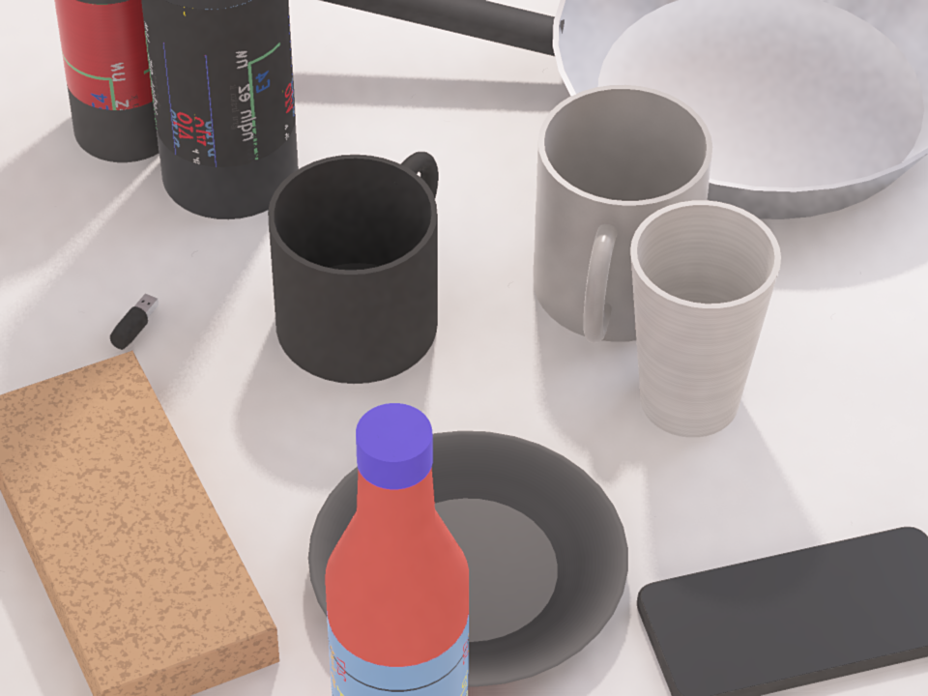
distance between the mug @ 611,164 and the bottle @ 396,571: 39 cm
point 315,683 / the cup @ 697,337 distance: 25 cm
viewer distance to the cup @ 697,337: 123 cm
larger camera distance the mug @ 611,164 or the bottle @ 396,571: the mug
